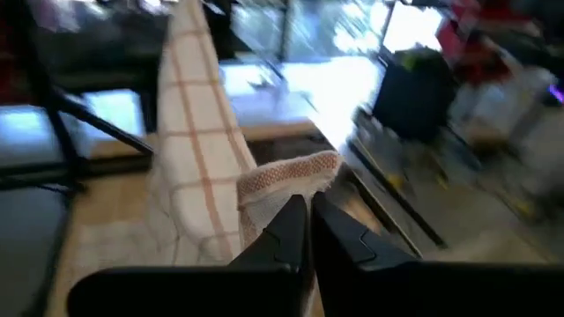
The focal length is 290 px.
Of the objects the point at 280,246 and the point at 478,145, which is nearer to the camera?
the point at 280,246

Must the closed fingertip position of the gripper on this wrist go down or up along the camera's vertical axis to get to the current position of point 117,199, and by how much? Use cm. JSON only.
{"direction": "down", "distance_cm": 8.6}

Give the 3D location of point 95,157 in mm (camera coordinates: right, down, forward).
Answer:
(-552, -5, 831)

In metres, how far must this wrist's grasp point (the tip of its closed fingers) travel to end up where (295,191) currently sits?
0.011

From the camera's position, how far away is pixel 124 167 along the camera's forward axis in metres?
0.798

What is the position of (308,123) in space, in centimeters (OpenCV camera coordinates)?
(9.9, -13.3, 108.4)

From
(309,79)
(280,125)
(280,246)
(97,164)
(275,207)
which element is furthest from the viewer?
(309,79)

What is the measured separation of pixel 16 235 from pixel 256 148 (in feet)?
2.031

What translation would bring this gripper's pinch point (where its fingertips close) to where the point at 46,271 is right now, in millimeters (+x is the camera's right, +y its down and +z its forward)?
(-480, 206, 450)

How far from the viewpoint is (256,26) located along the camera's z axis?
3.298 metres

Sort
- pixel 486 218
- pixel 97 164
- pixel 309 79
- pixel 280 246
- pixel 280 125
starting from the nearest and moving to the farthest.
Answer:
pixel 280 246 → pixel 97 164 → pixel 280 125 → pixel 486 218 → pixel 309 79

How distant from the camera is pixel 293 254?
0.061 meters

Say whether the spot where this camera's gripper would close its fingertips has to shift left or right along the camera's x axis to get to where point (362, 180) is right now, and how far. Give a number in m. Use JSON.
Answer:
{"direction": "right", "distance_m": 0.224}

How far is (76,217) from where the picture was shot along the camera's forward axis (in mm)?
665

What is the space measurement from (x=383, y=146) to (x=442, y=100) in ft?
1.974

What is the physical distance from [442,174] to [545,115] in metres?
0.849

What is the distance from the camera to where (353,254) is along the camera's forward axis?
0.203ft

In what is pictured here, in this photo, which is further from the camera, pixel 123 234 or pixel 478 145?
pixel 478 145

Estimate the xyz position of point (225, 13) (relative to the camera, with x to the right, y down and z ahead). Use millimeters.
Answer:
(-139, -350, 683)

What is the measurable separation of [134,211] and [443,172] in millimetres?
2256

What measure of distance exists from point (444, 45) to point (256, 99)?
66.62 inches

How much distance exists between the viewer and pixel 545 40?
1705 millimetres

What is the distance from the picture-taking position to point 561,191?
208.0 cm

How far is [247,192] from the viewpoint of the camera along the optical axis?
11.9cm

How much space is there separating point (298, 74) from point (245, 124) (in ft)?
8.618

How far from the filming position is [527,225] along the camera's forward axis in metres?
1.874

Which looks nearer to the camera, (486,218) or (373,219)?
(373,219)
